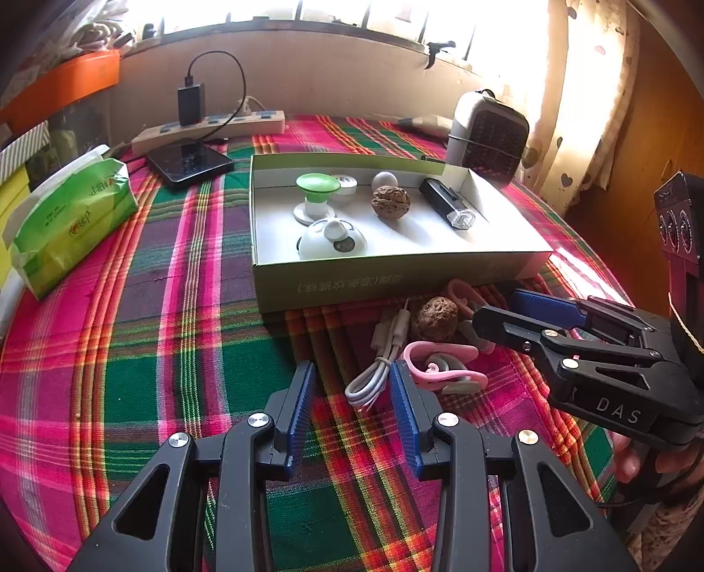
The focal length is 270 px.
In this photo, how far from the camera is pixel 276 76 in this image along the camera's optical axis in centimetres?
39.0

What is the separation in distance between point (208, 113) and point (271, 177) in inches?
15.01

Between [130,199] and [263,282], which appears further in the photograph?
[130,199]

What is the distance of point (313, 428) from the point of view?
0.364ft

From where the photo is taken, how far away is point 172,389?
0.351 feet

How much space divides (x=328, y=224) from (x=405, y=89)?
1.816 ft

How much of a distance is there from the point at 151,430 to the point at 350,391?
0.10m

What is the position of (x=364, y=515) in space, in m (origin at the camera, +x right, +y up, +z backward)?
(0.006, -0.091, -0.088)

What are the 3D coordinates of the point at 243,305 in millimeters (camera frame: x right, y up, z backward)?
(-62, -3, -146)

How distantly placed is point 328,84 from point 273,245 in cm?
48.5

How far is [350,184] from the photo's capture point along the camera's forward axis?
218 millimetres

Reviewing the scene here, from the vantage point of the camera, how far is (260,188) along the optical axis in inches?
8.89

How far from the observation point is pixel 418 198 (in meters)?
0.26

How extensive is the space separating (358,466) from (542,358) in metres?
0.10

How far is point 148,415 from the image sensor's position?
0.10 metres

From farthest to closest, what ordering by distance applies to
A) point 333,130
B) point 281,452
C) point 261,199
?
point 333,130
point 261,199
point 281,452

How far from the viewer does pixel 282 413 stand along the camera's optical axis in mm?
80

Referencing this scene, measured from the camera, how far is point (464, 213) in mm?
224

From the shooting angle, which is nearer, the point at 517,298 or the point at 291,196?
the point at 517,298

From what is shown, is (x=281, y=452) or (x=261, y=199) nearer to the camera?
(x=281, y=452)

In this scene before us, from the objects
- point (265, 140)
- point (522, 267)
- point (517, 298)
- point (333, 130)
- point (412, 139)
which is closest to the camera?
point (517, 298)

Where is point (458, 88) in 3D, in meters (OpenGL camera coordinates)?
(0.270, 0.532, -0.490)
